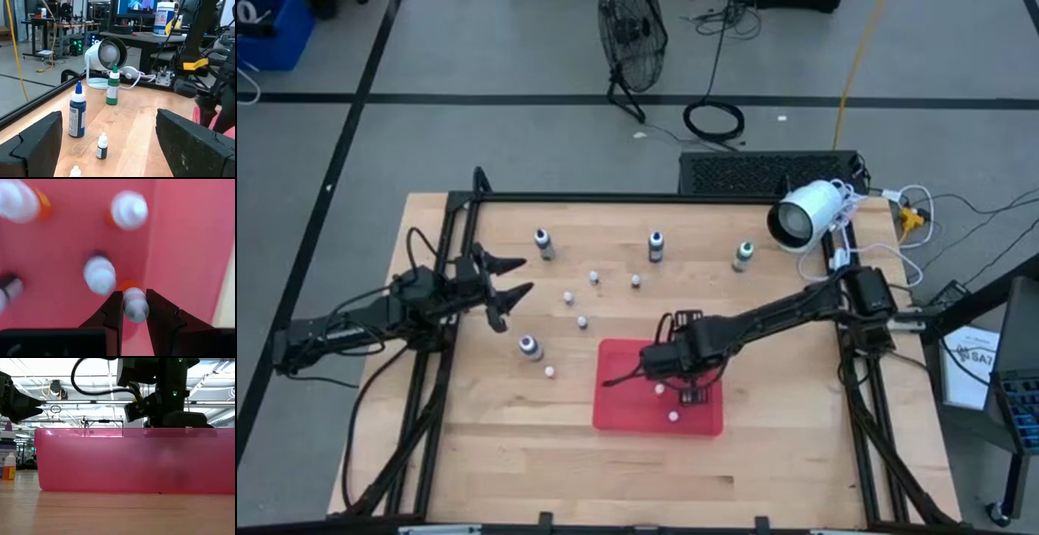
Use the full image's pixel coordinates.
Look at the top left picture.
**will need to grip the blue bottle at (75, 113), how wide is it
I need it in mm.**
I'd estimate 32 millimeters.

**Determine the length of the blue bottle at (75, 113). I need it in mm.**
Best guess, 116 millimeters.

